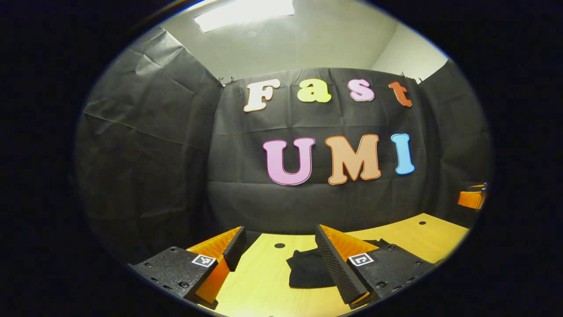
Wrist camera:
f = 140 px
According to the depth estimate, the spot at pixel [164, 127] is 46.2 cm from the camera.
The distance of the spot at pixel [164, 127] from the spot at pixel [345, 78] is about 116.9 cm.
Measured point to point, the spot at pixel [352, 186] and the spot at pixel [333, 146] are 27.2 cm apart.
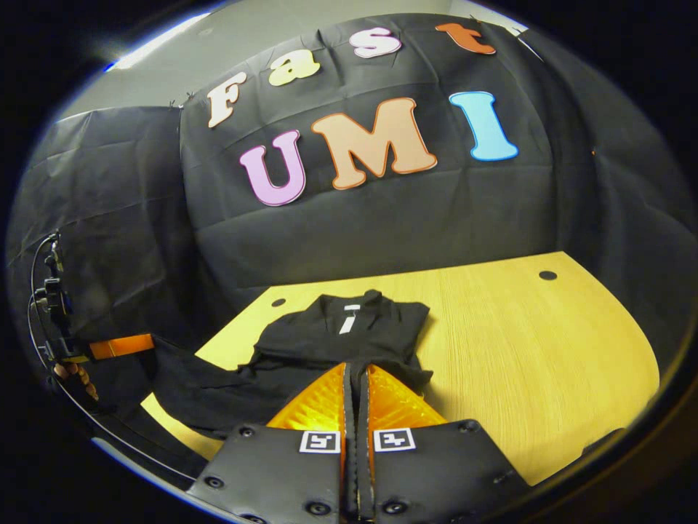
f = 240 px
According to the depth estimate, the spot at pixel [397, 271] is 83.8 cm from the camera.
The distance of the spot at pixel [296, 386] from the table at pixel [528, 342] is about 42.9 cm.
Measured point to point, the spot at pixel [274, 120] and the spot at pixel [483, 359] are 103.7 cm apart.
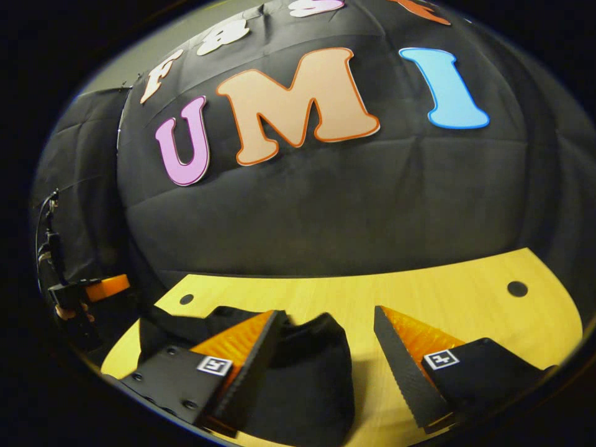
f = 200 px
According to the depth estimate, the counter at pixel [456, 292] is 30.0 cm from the camera.
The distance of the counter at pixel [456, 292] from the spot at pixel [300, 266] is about 41.0 cm.
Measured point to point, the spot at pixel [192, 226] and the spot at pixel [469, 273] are 81.2 cm apart.
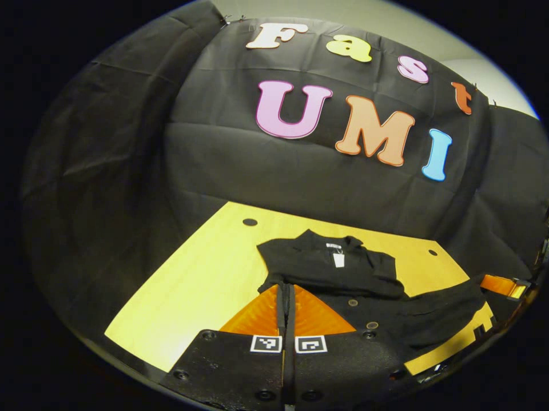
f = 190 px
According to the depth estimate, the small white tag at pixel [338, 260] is 44.4 cm from the camera.
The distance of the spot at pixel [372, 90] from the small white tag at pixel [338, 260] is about 77.0 cm.
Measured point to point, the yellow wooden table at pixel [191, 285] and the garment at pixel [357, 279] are 35.4 cm apart.
